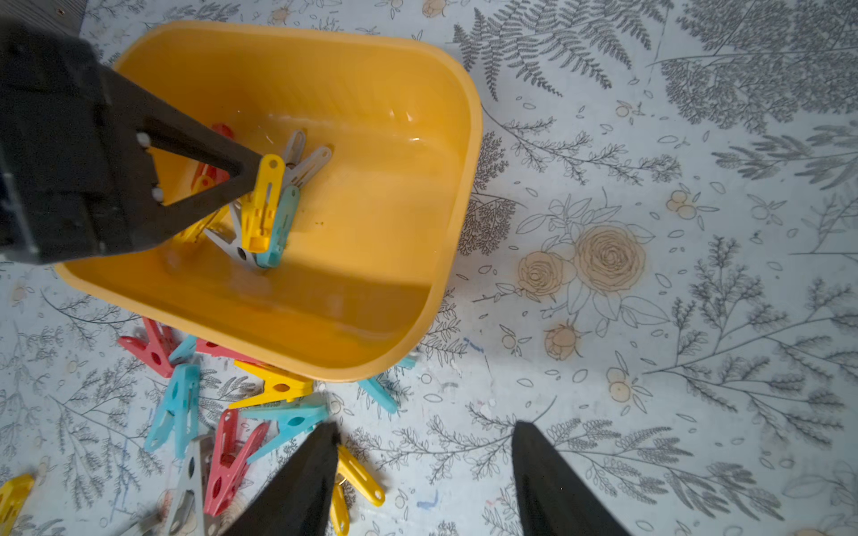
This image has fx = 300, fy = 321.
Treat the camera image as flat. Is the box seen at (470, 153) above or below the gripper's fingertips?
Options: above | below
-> above
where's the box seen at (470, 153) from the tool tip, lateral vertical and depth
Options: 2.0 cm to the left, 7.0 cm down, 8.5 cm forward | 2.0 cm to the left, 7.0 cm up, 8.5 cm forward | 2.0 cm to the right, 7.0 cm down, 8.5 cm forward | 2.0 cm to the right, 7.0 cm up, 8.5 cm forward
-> 2.0 cm to the right, 7.0 cm up, 8.5 cm forward
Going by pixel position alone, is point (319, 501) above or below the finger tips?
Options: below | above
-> below
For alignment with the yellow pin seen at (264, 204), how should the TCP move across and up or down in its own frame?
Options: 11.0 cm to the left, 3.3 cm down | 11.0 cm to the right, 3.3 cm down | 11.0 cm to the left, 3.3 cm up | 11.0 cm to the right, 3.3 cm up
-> 11.0 cm to the left, 3.3 cm up
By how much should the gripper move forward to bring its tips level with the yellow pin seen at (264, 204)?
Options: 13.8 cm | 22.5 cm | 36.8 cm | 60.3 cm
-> 13.8 cm
